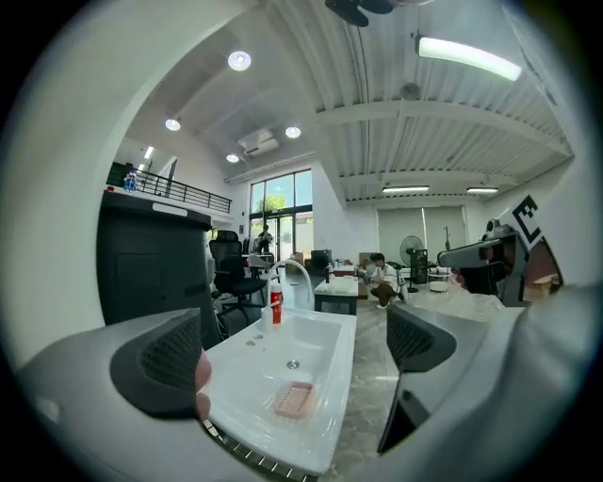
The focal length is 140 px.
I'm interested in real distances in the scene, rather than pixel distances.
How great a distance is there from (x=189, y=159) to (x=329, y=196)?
5.78 metres

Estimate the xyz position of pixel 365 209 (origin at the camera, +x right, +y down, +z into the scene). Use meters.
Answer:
(2.324, -1.128, 4.761)

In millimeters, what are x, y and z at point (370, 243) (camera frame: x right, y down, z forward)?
(2454, 81, 4639)

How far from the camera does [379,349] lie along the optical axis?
4.073ft

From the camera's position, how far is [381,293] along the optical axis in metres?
2.35

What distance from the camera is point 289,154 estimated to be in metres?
5.29

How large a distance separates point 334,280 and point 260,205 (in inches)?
228.81

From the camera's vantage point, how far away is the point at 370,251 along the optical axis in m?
4.62

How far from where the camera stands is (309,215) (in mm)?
5738

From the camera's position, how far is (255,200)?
6.66m

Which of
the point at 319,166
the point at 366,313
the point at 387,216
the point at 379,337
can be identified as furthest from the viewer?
the point at 319,166

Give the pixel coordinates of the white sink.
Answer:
[340,377]

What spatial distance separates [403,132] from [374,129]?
18.84 inches

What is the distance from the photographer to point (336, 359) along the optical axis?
1.341ft

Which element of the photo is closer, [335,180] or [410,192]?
[335,180]

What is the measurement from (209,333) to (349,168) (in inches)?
132.76

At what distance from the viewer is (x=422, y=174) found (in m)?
2.47

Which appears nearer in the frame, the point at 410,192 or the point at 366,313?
the point at 366,313
